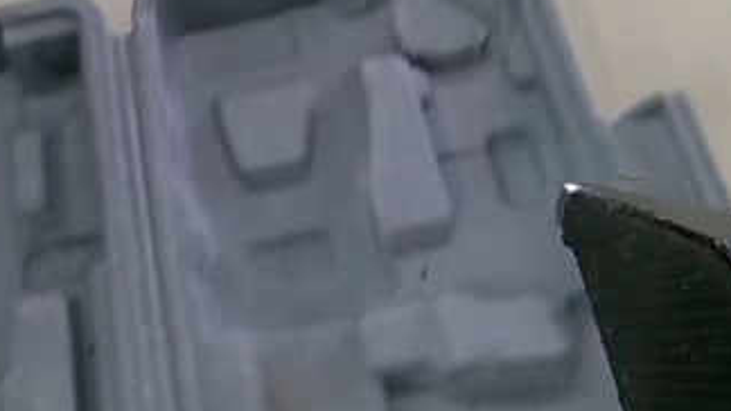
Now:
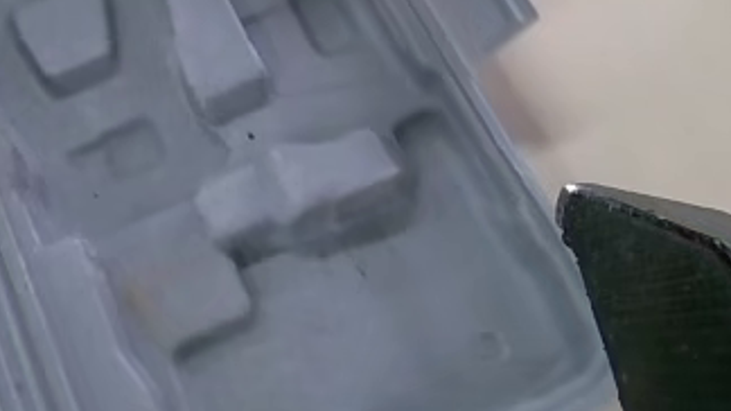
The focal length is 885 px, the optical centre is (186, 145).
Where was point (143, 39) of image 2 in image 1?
[337, 153]
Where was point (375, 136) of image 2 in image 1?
[548, 305]
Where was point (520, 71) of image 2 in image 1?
hidden
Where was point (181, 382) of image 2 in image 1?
out of view
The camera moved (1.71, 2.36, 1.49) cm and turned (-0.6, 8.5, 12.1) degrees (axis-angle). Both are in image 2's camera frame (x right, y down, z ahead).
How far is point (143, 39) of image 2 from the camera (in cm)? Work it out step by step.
Same point in image 1: (337, 153)
Lens distortion: small
With the camera's turn undone = (337, 153) rotated by (0.6, -8.5, -12.1) degrees = (203, 126)
Disparity in y = 126 - 39 = 87 px
Pixels from centre = 126 - 145 = -19 px
Depth = (focal length · move down - pixels from centre · move ahead) / disparity = (885 · 2.36 - (-19) · 1.49) / 87 = (2088.6 - (-28.31)) / 87 = 2116.91 / 87 = 24.3 cm
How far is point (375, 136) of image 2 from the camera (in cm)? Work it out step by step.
Same point in image 1: (548, 305)
Lens distortion: small
With the camera's turn undone = (548, 305) rotated by (0.6, -8.5, -12.1) degrees = (426, 226)
Disparity in y = 226 - 136 = 90 px
Pixels from centre = 226 - 145 = 81 px
Depth = (focal length · move down - pixels from centre · move ahead) / disparity = (885 · 2.36 - 81 · 1.49) / 90 = (2088.6 - 120.69) / 90 = 1967.91 / 90 = 21.9 cm
